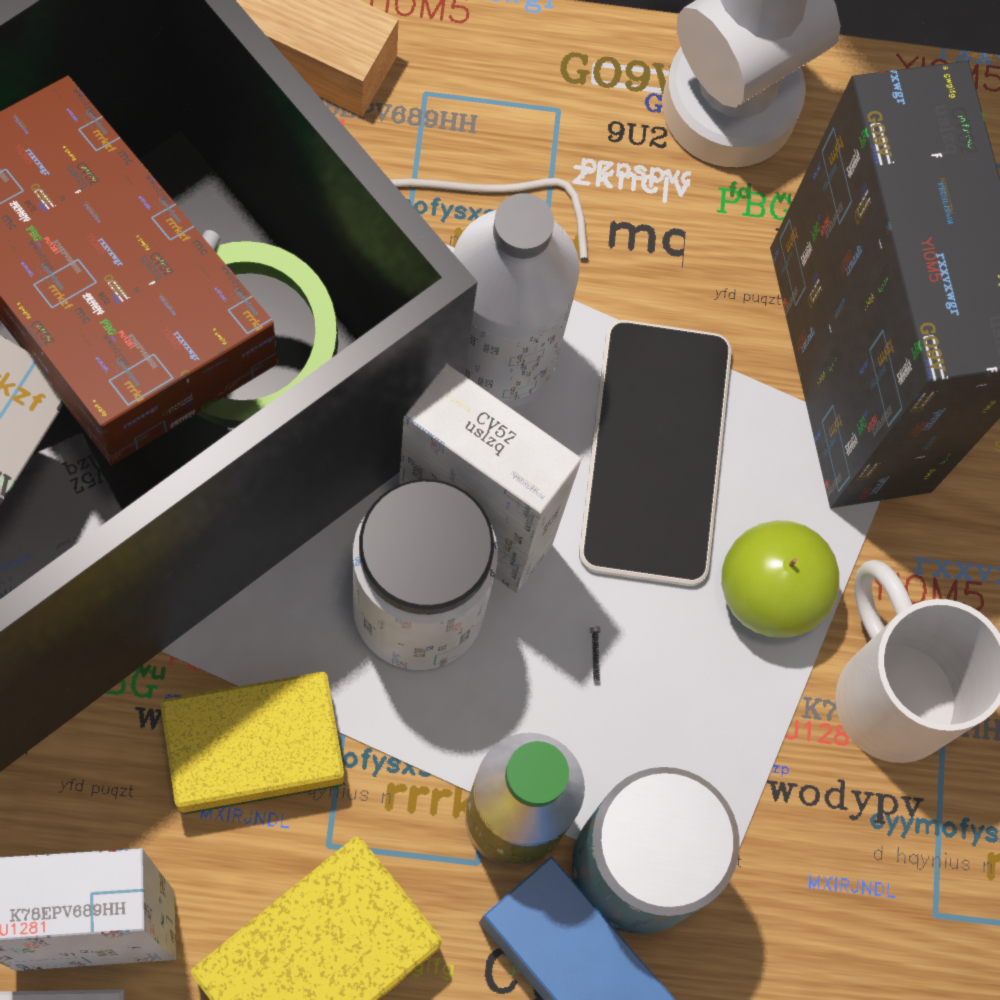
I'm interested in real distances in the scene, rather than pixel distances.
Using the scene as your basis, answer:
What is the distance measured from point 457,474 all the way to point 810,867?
11.90 inches

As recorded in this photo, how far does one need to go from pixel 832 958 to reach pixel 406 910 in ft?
0.780

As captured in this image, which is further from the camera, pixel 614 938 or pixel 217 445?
pixel 614 938

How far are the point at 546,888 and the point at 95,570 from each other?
0.305 meters

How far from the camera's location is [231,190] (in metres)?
1.228

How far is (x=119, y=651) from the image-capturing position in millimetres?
1090

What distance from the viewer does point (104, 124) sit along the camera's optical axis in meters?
1.027

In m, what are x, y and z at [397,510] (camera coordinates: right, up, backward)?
(-0.052, -0.005, -1.039)

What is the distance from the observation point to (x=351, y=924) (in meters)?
1.076

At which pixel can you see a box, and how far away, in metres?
(114, 279), 0.984 metres

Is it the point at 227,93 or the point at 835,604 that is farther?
the point at 835,604

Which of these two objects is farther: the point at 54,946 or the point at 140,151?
the point at 140,151

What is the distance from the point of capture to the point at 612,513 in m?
1.182

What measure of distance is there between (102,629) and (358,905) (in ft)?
0.649

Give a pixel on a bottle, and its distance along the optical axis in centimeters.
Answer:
(523, 799), 98.8 centimeters

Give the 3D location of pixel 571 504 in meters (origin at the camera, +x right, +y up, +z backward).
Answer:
(0.041, -0.003, -1.190)

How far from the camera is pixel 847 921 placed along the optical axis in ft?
3.720

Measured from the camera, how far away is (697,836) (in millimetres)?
1029

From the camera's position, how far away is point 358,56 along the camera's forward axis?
1.216 meters
